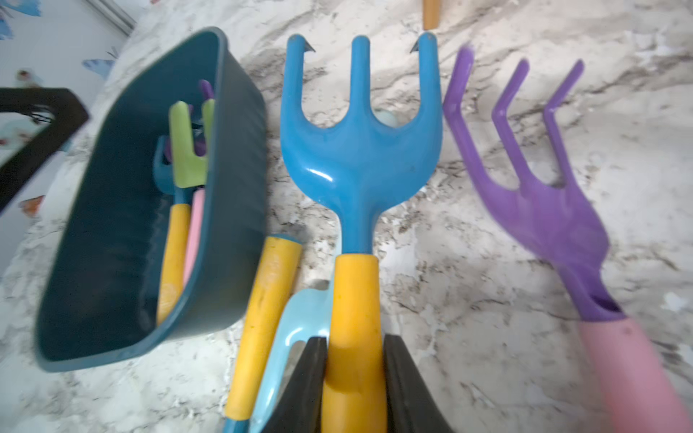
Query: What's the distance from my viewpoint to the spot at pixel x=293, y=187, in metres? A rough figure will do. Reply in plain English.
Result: Relative to the camera, the spot at pixel x=293, y=187 sits at a depth of 0.20 metres.
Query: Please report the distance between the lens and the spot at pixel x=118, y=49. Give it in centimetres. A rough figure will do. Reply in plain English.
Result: The camera is separated from the spot at pixel x=118, y=49 by 56 centimetres.
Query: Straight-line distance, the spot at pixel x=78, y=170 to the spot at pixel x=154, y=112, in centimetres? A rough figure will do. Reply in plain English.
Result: A straight line from the spot at pixel x=78, y=170 to the spot at pixel x=154, y=112 would be 28 centimetres long.
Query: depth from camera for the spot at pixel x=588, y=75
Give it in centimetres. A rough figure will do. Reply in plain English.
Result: The spot at pixel x=588, y=75 sits 14 centimetres from the camera.
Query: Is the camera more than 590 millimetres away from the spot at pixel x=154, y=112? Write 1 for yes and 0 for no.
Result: 0
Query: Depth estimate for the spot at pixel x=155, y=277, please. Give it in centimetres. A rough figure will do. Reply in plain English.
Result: The distance between the lens and the spot at pixel x=155, y=277 is 23 centimetres.
